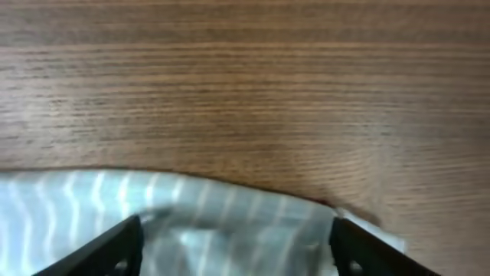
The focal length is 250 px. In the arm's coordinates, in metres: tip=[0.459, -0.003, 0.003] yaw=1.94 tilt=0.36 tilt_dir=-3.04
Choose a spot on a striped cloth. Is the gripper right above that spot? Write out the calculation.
Striped cloth: at (227, 229)
Where the gripper would land: (240, 219)
Offset right in the picture ≈ -0.006 m
Offset up in the picture ≈ -0.004 m
Picture right, in the arm's axes = (cos(yaw), sin(yaw)) = (cos(1.94), sin(1.94)) = (-0.361, 0.933)
Picture up, in the arm's axes = (-sin(yaw), cos(yaw)) = (-0.933, -0.361)
Move = offset right × picture right + offset up × picture up = -0.006 × (-0.361, 0.933) + (-0.004) × (-0.933, -0.361) = (0.006, -0.004) m
New position = tip + move = (0.459, -0.003) + (0.006, -0.004) = (0.465, -0.007) m
Distance to move = √(0.006² + (-0.004)²) = 0.007 m
Lined up (within 0.02 m)? 0.007 < 0.02, so yes
